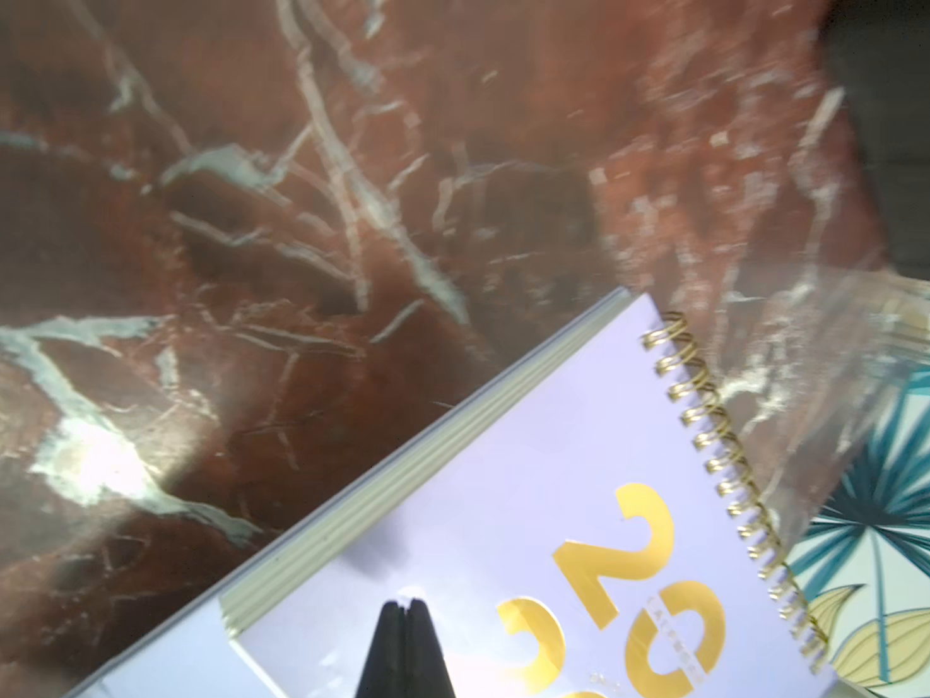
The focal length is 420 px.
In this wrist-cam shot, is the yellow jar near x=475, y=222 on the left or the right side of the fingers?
not in this picture

